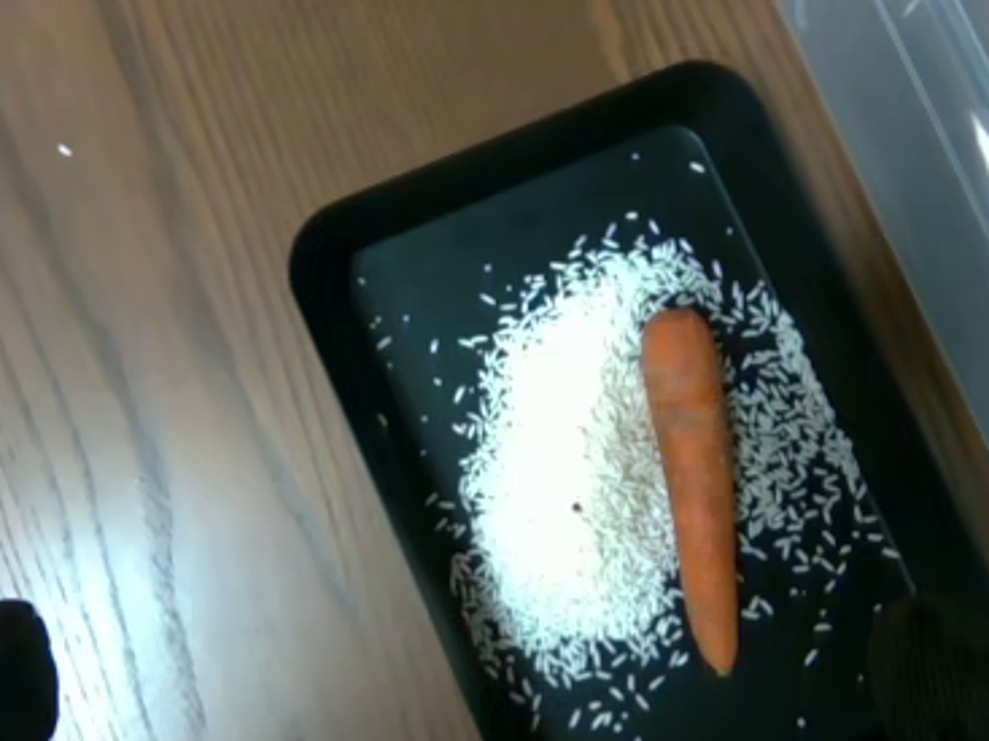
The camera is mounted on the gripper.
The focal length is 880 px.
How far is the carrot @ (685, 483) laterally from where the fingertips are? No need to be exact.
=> right: 3 inches
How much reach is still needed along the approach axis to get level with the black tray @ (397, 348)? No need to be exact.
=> 9 inches
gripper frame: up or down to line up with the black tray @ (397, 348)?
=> down
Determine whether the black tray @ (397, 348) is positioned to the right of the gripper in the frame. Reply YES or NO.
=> NO
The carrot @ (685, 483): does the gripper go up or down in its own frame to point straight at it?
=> down
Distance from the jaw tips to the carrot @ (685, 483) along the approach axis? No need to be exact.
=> 8 inches
